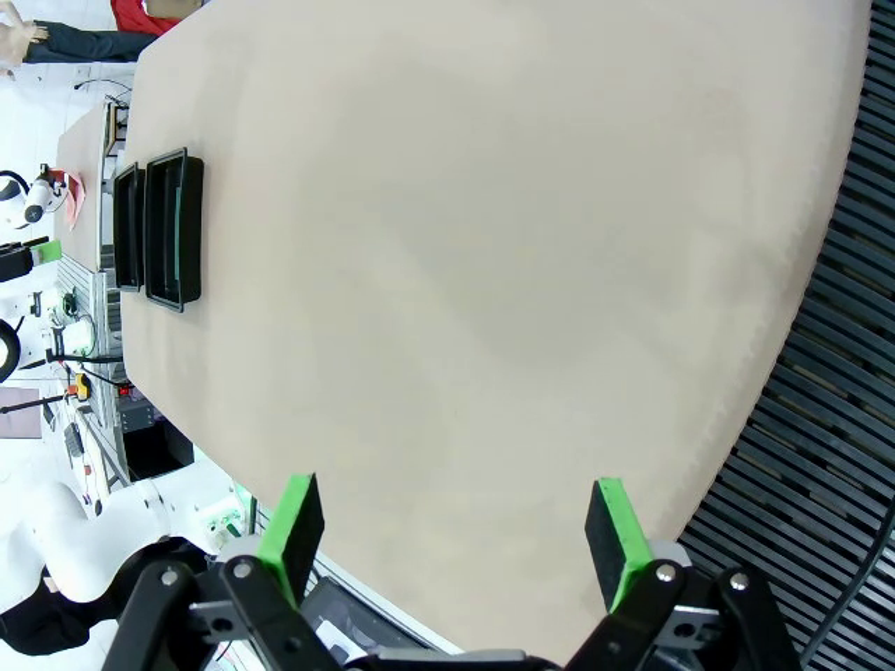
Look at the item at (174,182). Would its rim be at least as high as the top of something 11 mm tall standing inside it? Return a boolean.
true

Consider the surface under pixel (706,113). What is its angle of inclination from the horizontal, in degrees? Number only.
0

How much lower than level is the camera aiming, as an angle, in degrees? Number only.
52

